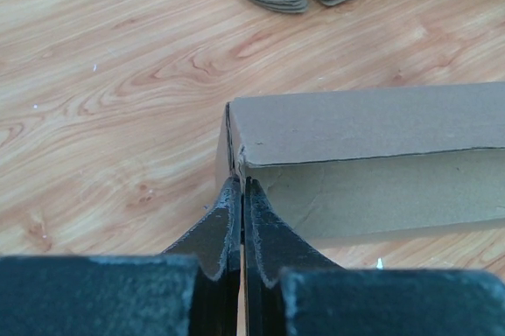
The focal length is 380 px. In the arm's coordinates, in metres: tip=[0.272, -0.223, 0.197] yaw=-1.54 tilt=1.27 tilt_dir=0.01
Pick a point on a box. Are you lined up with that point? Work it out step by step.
Box: at (430, 117)
Spot straight below the gripper: (243, 186)
Gap right in the picture: about 0.078 m
Gap up in the picture: about 0.030 m
Picture right, in the arm's axes = (cos(yaw), sin(yaw)) = (cos(-1.54), sin(-1.54)) = (0.031, -1.000)
Picture up, in the arm's axes = (-sin(yaw), cos(yaw)) = (1.000, 0.031)
Move = gap right * picture right + gap up * picture up = 0.078 * (0.031, -1.000) + 0.030 * (1.000, 0.031) = (0.032, -0.077) m
Target = tip + move = (0.272, -0.223) + (0.032, -0.077) = (0.304, -0.300) m
Distance to move = sqrt(0.032^2 + (-0.077)^2) = 0.083 m
Lined up (within 0.02 m)? 0.083 >= 0.02, so no
